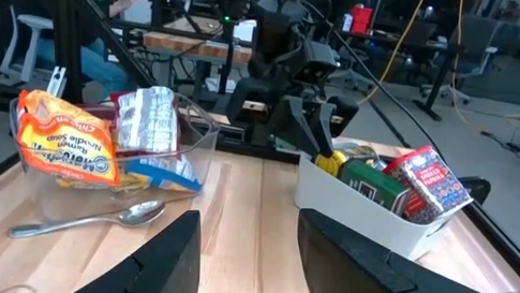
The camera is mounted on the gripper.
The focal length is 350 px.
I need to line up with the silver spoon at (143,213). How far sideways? 11.7 cm left
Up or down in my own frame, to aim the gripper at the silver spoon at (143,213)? down
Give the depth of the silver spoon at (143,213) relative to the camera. 45.6 cm
